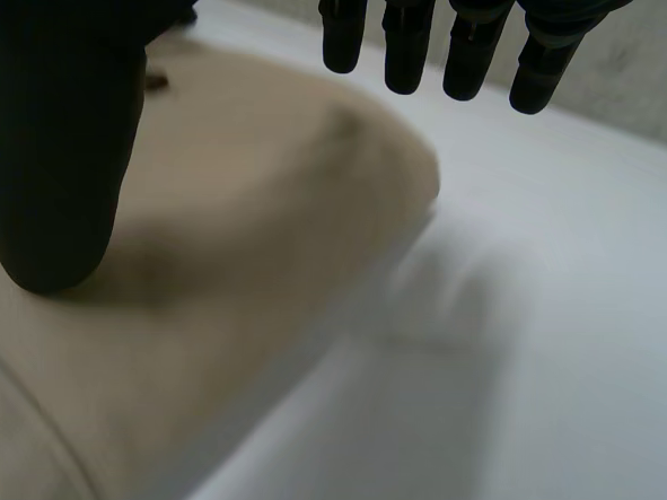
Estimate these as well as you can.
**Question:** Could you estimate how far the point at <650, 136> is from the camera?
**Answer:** 53 centimeters

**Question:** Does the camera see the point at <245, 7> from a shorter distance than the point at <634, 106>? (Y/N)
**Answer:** N

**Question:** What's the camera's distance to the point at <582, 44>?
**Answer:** 53 centimeters

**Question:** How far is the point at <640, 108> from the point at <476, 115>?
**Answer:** 22 centimeters

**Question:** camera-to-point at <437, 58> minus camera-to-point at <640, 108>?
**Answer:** 11 centimeters

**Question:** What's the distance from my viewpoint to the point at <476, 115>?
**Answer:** 47 centimeters

